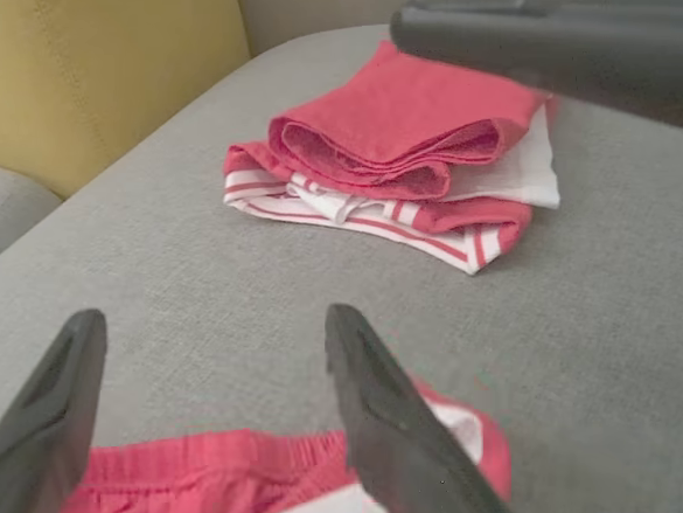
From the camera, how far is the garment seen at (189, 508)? It's about 18.6 cm away.
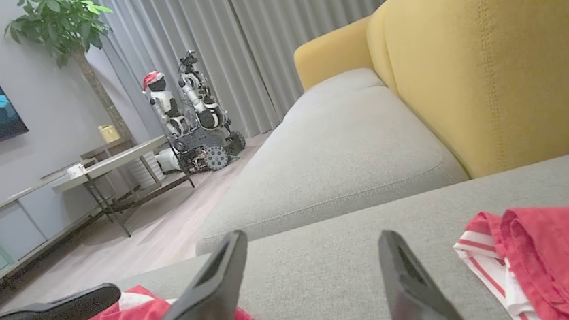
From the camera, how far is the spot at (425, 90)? It's about 82.9 cm away.
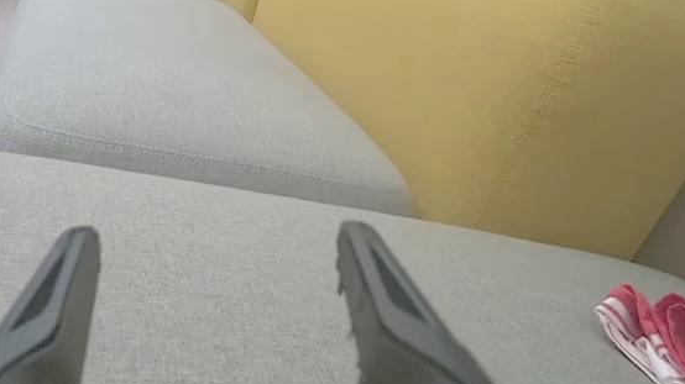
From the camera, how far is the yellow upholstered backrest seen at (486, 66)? It's about 83.8 cm away.
